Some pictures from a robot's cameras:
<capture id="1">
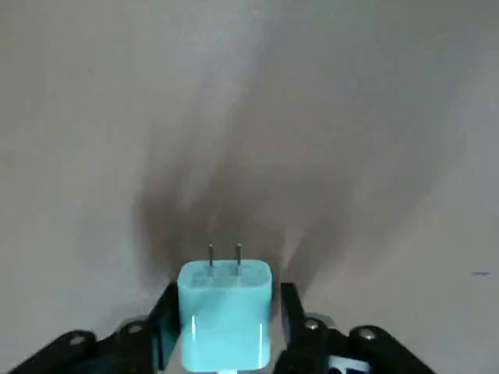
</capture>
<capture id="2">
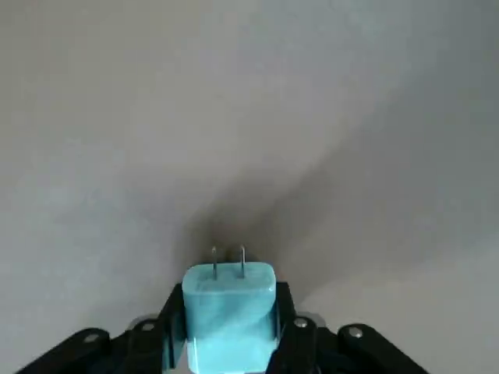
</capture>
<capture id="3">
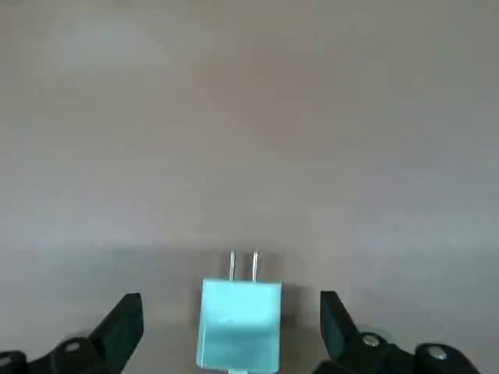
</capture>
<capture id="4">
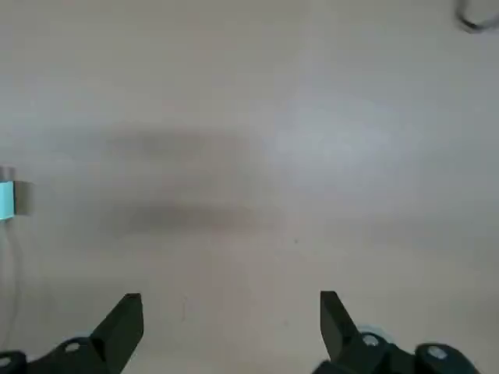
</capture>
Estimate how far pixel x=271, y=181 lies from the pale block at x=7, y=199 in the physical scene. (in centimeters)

30.3cm

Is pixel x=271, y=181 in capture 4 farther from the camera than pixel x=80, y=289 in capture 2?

yep

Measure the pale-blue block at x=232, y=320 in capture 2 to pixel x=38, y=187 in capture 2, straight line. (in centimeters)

12.1cm

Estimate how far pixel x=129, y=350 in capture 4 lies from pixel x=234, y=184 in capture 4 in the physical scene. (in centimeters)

24.8cm

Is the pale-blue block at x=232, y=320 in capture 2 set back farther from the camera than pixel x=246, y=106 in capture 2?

nope

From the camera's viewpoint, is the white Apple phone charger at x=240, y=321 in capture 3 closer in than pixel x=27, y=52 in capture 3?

yep

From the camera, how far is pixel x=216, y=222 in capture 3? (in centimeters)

19.2cm

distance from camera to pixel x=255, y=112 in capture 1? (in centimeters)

13.9cm

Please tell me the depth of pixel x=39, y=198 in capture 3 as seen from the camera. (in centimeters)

21.1cm

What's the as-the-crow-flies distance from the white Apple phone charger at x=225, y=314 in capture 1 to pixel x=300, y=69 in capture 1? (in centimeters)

11.3cm

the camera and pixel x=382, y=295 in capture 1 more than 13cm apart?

yep

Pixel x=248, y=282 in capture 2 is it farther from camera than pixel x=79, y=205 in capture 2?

nope

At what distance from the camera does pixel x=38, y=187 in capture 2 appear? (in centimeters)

15.7cm

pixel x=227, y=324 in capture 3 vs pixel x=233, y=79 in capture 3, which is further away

pixel x=233, y=79 in capture 3

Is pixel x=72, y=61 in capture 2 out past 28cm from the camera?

nope

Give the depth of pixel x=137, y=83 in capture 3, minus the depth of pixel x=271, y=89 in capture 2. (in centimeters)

7.7cm

